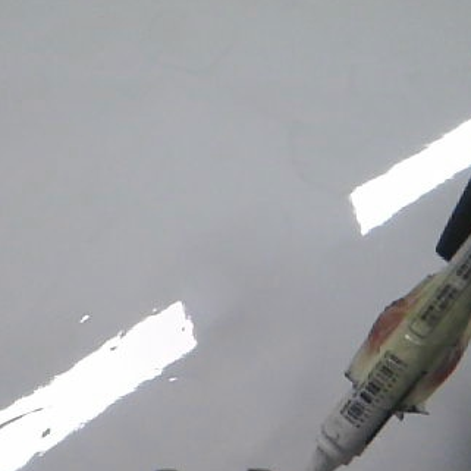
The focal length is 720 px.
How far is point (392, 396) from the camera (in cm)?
20.9
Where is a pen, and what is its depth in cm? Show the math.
Pixel: (393, 376)
Endpoints: (383, 312), (457, 362)
Span in pixels = sqrt((457 - 383)^2 + (362 - 312)^2) = 89 px
Actual span: about 2.6 cm
Distance from the camera = focal length * actual span / span in pixels = 720 * 2.6 / 89 = 21.0 cm
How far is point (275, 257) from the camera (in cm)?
34.3
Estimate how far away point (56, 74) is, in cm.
38.9
